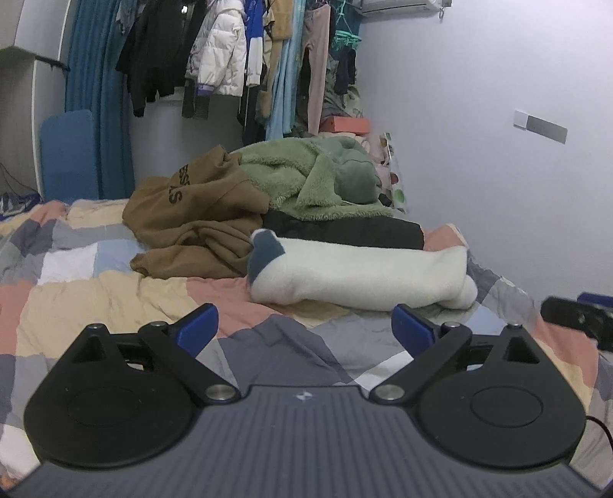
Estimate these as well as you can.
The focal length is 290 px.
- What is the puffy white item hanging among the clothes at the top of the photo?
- It is a puffy white jacket.
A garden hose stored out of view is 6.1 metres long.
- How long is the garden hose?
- 6.1 metres
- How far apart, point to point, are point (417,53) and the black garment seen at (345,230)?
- about 1941 mm
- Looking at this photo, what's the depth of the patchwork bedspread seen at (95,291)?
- about 496 mm
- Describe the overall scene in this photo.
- A black gripper with blue-tipped fingers faces a bed with a multicoloured patchwork cover. Brown, green, black and white soft items are piled on the bed. Behind it, clothes hang near a blue curtain and a plain pale wall.
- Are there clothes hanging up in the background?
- Yes, several clothes are hanging in the background.
